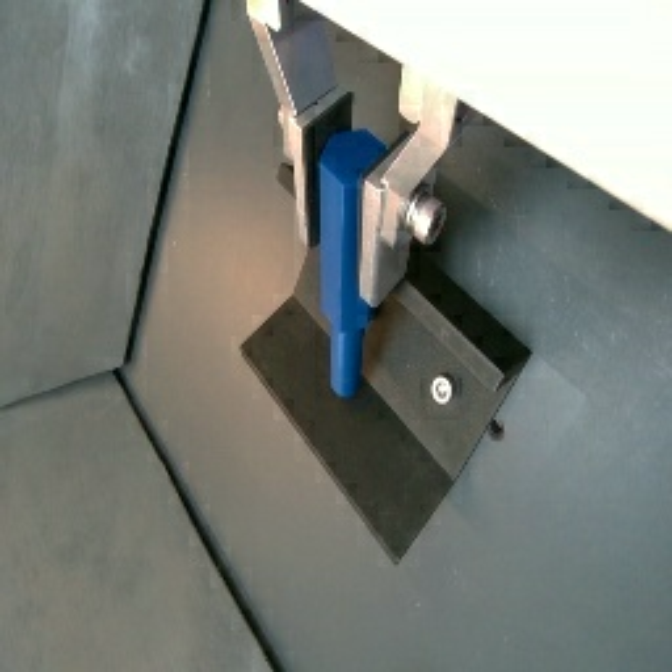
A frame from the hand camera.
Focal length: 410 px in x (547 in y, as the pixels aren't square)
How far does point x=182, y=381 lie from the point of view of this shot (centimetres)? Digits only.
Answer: 33.4
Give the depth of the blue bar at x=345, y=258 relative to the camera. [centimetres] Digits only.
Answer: 14.1
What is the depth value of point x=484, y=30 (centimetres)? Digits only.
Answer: 6.3
